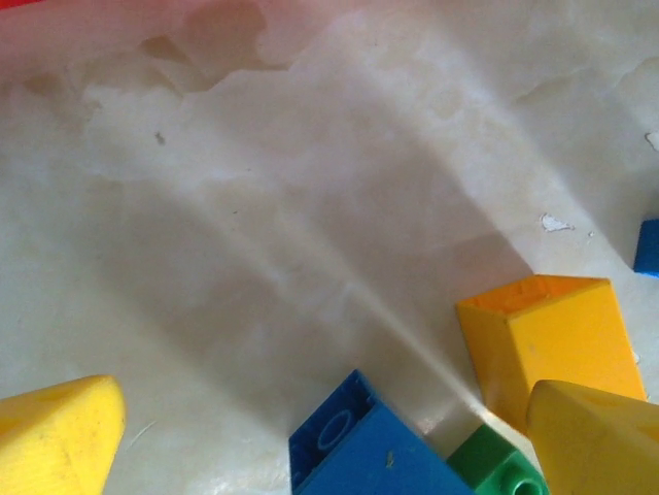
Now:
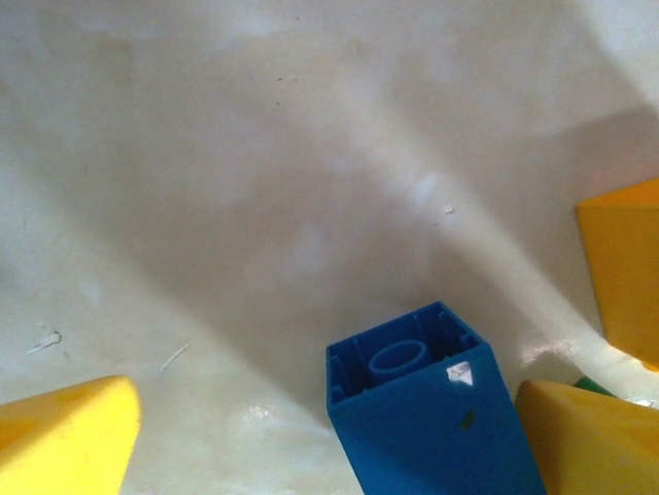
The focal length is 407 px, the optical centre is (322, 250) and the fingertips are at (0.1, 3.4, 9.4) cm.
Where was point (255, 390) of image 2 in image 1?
[210, 458]
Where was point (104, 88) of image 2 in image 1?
[96, 216]
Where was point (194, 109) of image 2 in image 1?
[167, 233]
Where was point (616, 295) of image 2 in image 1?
[487, 373]
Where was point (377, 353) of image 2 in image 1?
[322, 431]
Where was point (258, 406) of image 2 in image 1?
[212, 474]
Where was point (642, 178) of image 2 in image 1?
[500, 284]
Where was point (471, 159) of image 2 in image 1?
[377, 271]
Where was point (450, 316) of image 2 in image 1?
[362, 382]
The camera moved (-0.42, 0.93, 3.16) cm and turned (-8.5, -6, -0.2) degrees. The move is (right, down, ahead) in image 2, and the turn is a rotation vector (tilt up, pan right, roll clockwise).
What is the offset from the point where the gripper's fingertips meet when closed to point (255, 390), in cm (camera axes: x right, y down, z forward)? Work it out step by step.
Match in image 1: (210, 458)
Lens distortion: small
Corrected for the turn = (210, 458) rotated by (8.5, 6, 0.2) degrees = (259, 383)
Disparity in y = 383 - 390 = -7 px, too small to triangulate
Depth: about 10.5 cm
Right of the camera = (x - centre x) * depth / focal length = (255 - 322) * 10.5 / 407 = -1.7 cm
Down from the camera = (y - centre y) * depth / focal length = (390 - 250) * 10.5 / 407 = 3.6 cm
From the fingertips = (right, down, depth) - fingertips = (-1.7, 3.6, 10.5) - (0.1, 3.4, 9.4) = (-1.8, 0.2, 1.1) cm
Between the fingers? maybe
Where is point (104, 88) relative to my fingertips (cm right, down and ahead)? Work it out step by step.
Match in image 1: (96, 216)
Lens distortion: small
Corrected for the turn = (96, 216) rotated by (8.5, 6, 0.2) degrees = (145, 157)
Disparity in y = 157 - 88 = 69 px
Pixels from centre = 157 - 250 = -93 px
Depth = (focal length * move down - pixels from centre * move ahead) / disparity = (407 * 0.93 - (-93) * 3.16) / 69 = (378.51 - (-293.88)) / 69 = 672.39 / 69 = 9.7 cm
Right of the camera = (x - centre x) * depth / focal length = (104 - 322) * 9.7 / 407 = -5.2 cm
Down from the camera = (y - centre y) * depth / focal length = (88 - 250) * 9.7 / 407 = -3.9 cm
From the fingertips = (right, down, depth) - fingertips = (-5.2, -3.9, 9.7) - (0.1, 3.4, 9.4) = (-5.3, -7.3, 0.3) cm
Between the fingers? no
